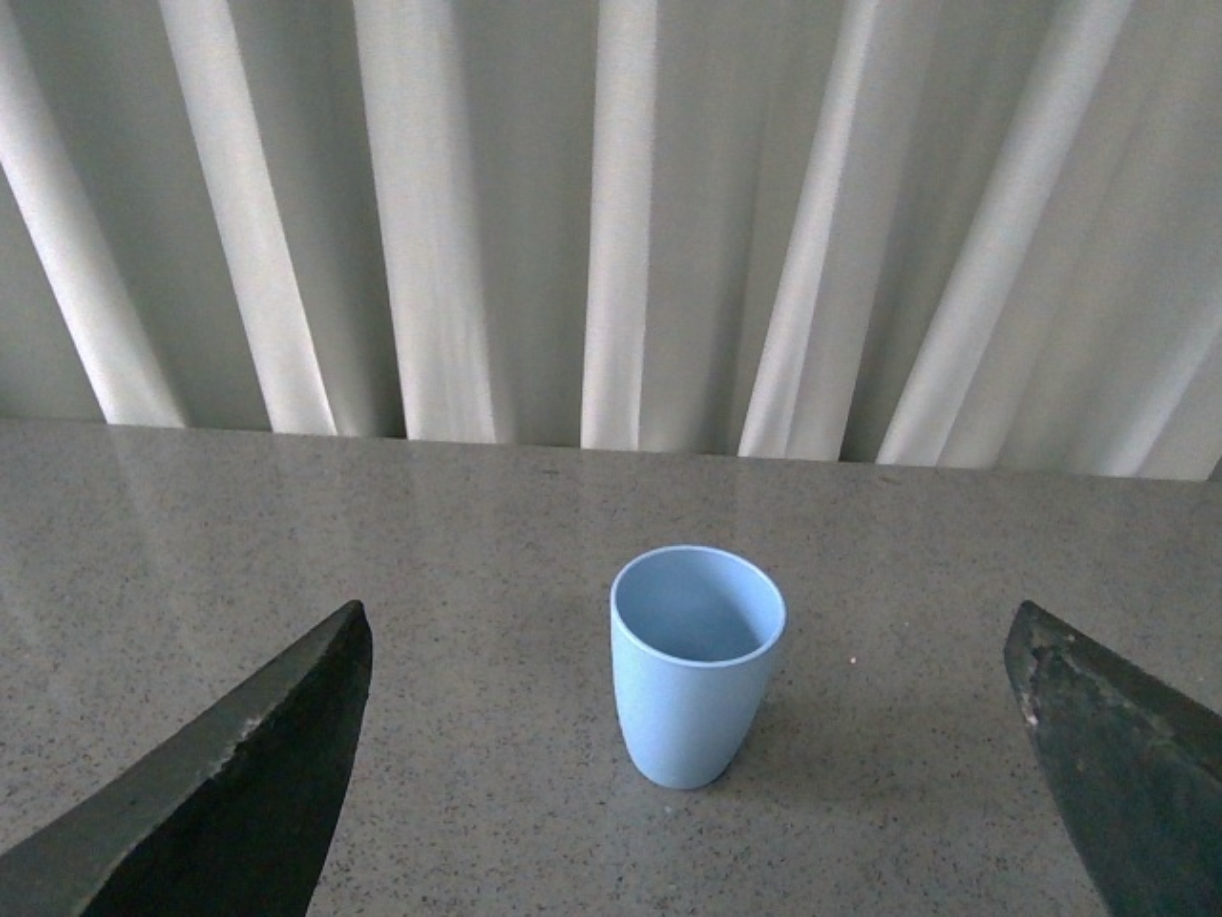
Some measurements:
**Question:** From the camera, how far is the blue cup in centimeters? Number only.
**Answer:** 39.6

**Question:** Let's figure out how wide the blue cup is. (Unit: centimeters) Number only.
**Answer:** 7.0

**Question:** What's the real length of the blue cup, longest dimension in centimeters? Number only.
**Answer:** 11.7

